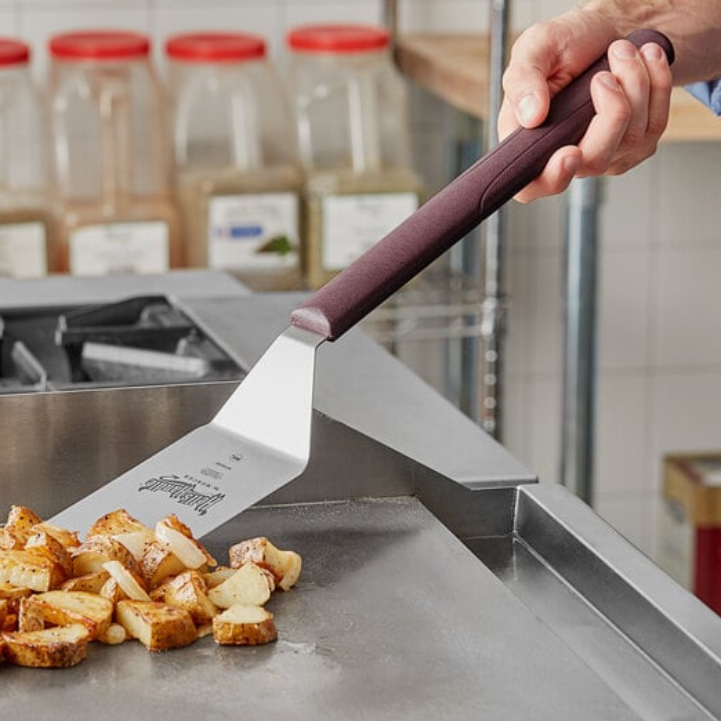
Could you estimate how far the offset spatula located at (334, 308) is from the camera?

The offset spatula located at (334, 308) sits about 48.5 in away.

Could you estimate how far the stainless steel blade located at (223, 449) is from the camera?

The stainless steel blade located at (223, 449) sits about 49.8 in away.

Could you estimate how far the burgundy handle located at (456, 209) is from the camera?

The burgundy handle located at (456, 209) sits about 49.5 in away.

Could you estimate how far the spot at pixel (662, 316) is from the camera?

The spot at pixel (662, 316) sits about 106.6 in away.

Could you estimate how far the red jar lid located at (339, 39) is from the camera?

The red jar lid located at (339, 39) sits about 90.1 in away.

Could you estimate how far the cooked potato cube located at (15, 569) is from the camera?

The cooked potato cube located at (15, 569) sits about 46.3 in away.

